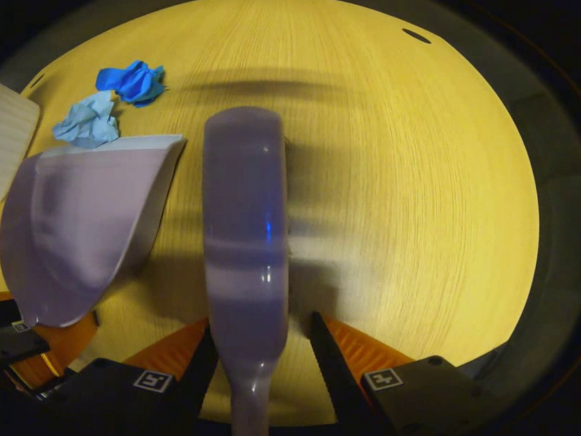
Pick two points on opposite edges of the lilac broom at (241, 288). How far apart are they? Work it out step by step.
True span ~ 3.5 cm
Opposite edges: (206, 290), (288, 287)
Span in the image = sqrt((288 - 206)**2 + (290 - 287)**2) = 82 px
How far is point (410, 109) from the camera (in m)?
0.116
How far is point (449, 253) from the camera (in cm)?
11.9
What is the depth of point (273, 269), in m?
0.087
